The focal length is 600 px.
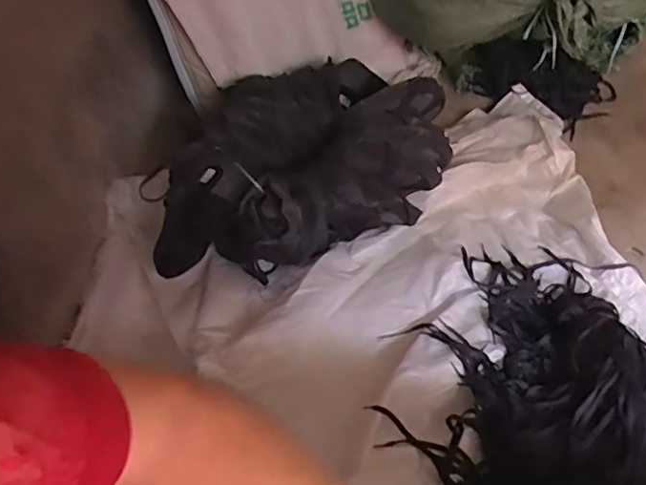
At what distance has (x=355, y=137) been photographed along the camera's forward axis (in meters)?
1.105

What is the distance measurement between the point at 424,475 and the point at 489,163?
655mm

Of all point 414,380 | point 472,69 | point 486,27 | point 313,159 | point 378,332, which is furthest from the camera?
point 472,69

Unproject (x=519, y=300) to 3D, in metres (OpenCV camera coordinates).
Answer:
(0.323, 0.095, 0.970)

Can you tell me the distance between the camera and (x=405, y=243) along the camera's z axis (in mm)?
1135

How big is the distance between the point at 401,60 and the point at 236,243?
2.679 ft

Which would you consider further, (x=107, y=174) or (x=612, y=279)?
(x=107, y=174)

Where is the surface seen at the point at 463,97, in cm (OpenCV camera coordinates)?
(35.6, -36.7, 150.2)

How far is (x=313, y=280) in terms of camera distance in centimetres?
101.7

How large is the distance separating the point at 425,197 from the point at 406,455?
0.529 metres

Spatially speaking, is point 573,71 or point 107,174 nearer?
point 107,174

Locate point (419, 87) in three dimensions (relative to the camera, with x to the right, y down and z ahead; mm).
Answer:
(192, -308, 1179)

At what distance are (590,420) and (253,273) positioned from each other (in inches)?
23.01

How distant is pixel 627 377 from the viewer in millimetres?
756

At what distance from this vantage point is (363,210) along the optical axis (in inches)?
42.12

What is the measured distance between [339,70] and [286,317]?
62.4 centimetres

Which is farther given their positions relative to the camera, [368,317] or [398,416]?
[368,317]

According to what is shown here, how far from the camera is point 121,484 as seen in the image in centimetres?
29.8

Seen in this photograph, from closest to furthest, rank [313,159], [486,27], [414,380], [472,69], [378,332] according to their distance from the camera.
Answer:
[414,380]
[378,332]
[313,159]
[486,27]
[472,69]

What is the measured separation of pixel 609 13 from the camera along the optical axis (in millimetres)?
1162

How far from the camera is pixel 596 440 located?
0.716 metres

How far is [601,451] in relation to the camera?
2.325 feet

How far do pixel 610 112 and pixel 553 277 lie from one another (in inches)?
23.22
